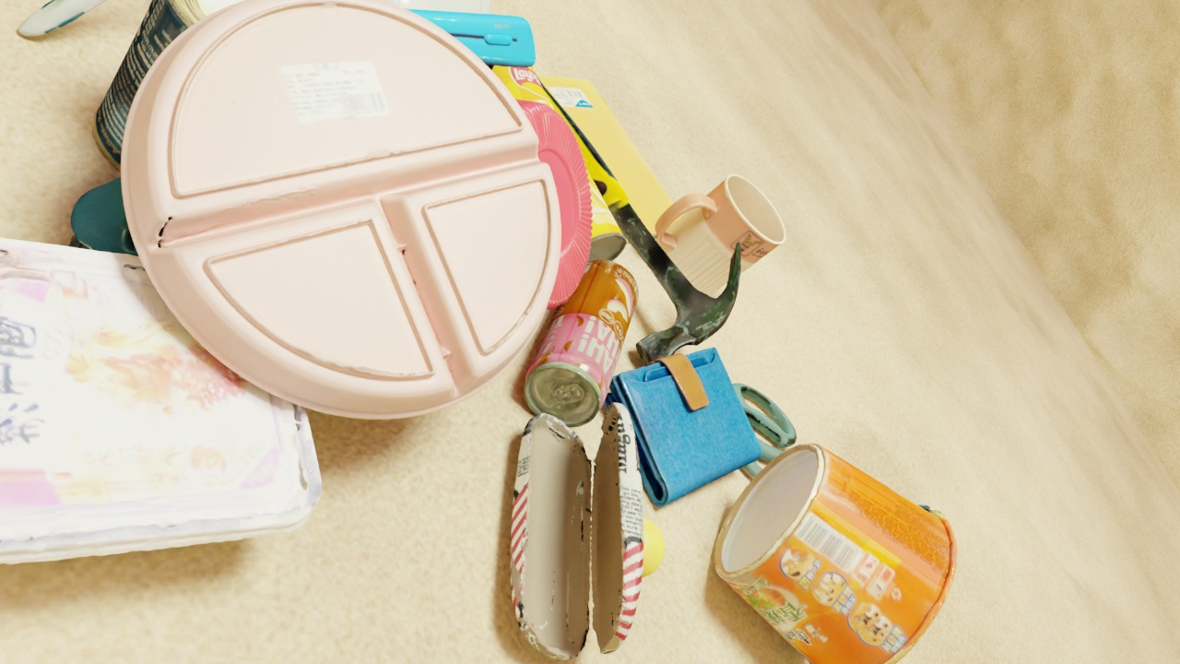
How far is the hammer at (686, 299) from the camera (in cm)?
76.0
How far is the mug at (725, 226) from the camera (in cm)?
81.9
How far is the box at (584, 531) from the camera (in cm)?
51.6
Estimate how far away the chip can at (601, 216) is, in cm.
71.7
